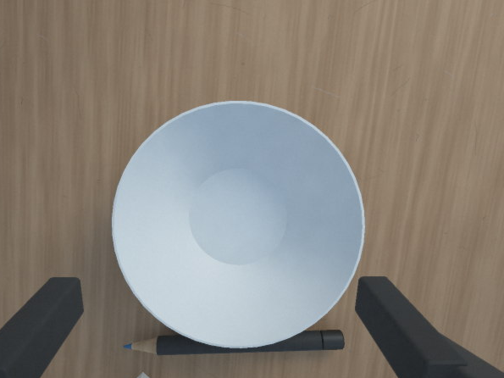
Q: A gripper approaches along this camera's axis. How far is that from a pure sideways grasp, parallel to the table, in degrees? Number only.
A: 83
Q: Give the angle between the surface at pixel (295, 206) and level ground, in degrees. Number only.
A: 42
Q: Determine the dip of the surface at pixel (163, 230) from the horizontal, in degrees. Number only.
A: 43
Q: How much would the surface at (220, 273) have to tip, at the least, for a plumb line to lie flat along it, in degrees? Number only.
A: 48
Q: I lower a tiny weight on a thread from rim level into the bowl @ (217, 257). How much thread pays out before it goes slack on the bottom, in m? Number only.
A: 0.03
